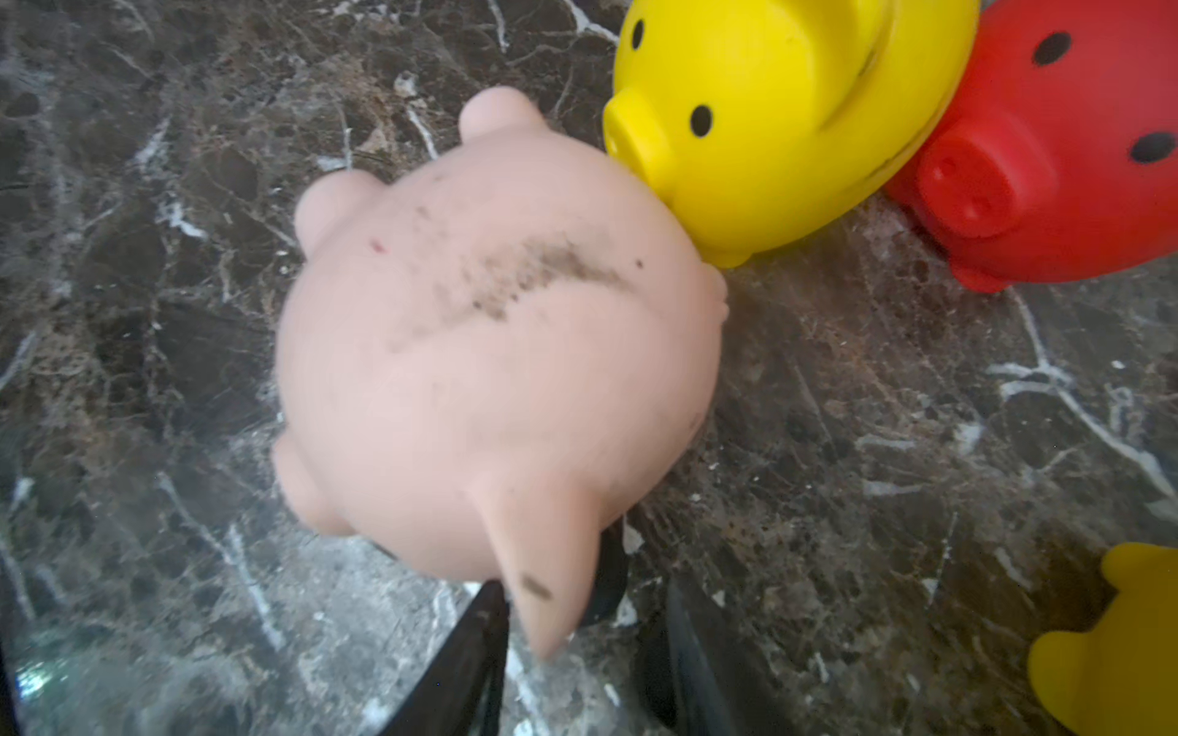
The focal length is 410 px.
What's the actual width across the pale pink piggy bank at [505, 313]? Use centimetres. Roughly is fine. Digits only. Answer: 11
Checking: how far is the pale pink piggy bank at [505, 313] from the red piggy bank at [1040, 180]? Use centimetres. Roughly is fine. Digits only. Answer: 17
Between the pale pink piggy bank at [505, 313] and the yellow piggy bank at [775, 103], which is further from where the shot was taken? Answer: yellow piggy bank
